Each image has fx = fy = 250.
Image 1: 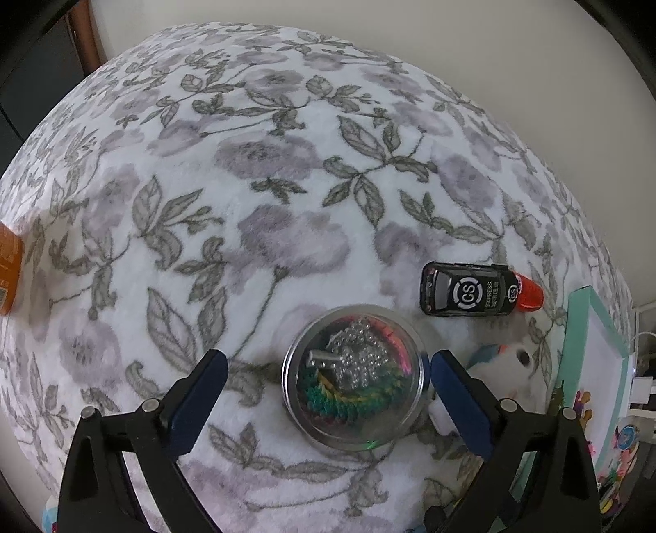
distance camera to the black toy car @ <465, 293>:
125 mm
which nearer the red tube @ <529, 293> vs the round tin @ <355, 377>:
The round tin
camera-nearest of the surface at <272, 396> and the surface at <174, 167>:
The surface at <272, 396>
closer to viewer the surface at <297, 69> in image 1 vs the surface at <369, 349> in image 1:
The surface at <369, 349> in image 1
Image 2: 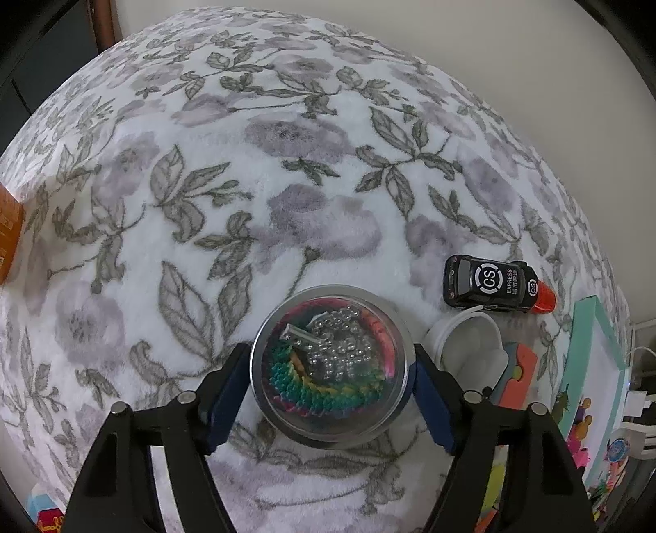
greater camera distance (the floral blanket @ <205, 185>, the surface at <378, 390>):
The floral blanket @ <205, 185>
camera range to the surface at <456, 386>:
76 mm
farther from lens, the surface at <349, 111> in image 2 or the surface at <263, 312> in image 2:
The surface at <349, 111> in image 2
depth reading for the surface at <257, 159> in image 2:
147 mm
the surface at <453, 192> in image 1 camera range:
181 mm
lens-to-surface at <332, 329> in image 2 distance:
103 mm
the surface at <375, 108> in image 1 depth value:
198 mm
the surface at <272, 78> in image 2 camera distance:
174 mm
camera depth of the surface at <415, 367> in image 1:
110 mm
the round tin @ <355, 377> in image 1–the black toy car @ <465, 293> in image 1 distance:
76 mm
